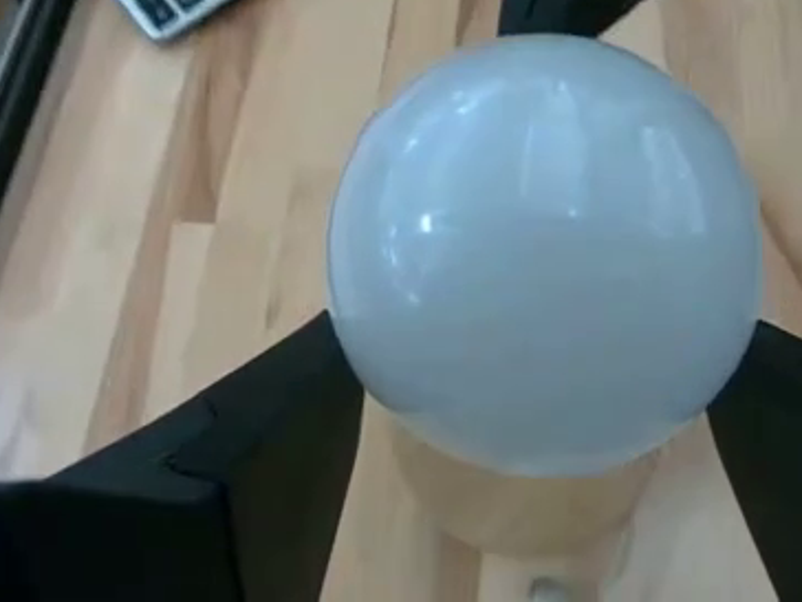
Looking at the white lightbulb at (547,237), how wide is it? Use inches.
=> 2.1
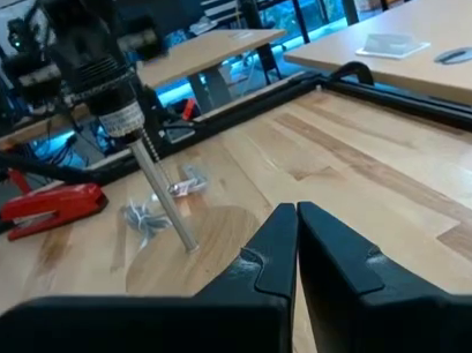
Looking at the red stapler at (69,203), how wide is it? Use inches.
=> 2.4
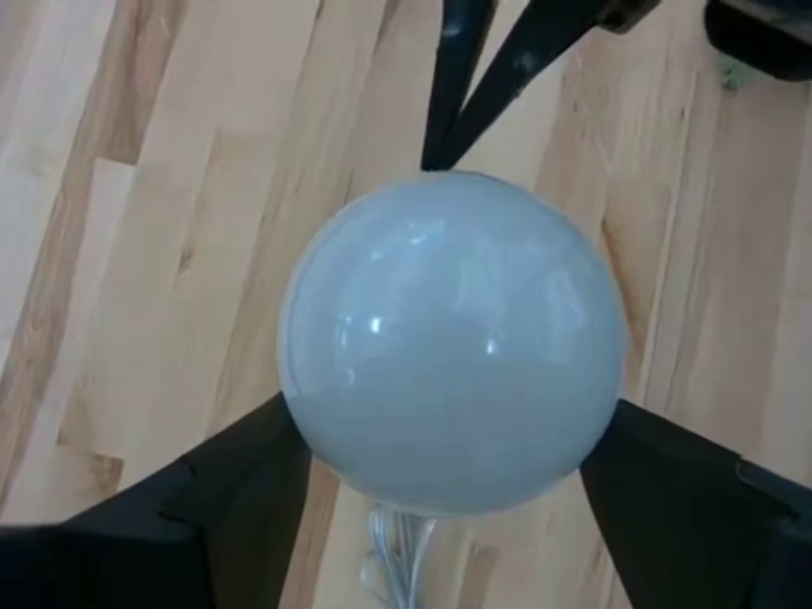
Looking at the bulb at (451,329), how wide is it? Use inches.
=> 2.2
